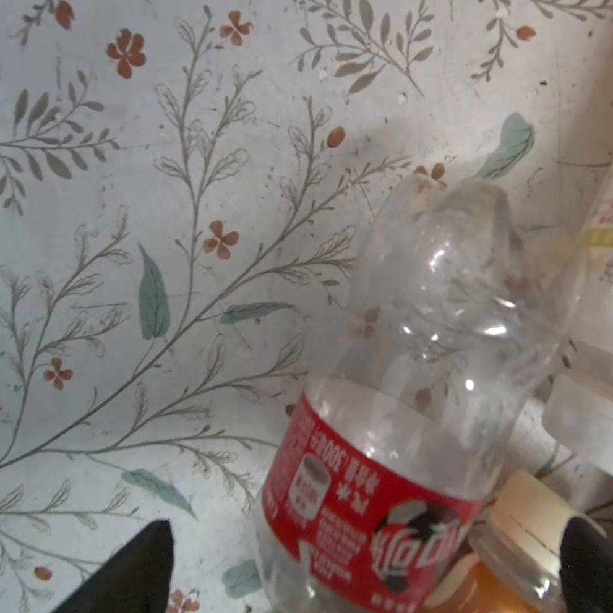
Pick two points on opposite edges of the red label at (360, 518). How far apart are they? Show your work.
True span ≈ 5.0 cm
Opposite edges: (271, 466), (443, 567)
Span in pixels = √((443 - 271)² + (567 - 466)²) = 199 px
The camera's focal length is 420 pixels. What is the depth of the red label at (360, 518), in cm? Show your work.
Depth = focal length · true span / span in pixels = 420 · 5.0 / 199 = 10.6 cm
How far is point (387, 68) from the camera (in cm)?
15.4
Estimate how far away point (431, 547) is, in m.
0.10
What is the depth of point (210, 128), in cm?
16.2
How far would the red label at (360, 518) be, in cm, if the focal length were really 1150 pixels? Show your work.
Depth = focal length · true span / span in pixels = 1150 · 5.0 / 199 = 28.9 cm
